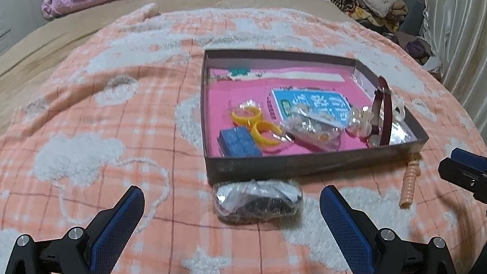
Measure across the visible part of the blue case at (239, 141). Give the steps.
Physical span: about 3.5 cm
Endpoints: (218, 143), (254, 141)
Span in the image = sqrt((254 - 218)^2 + (143 - 141)^2) = 36 px
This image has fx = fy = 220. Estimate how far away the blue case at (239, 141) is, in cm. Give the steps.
Distance = focal length * physical span / span in the image = 220 * 3.5 / 36 = 21.4 cm
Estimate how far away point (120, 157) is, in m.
0.216
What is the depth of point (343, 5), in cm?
127.9
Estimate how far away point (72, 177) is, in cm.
19.1
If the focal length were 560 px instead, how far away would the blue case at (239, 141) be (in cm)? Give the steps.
Distance = focal length * physical span / span in the image = 560 * 3.5 / 36 = 54.4 cm
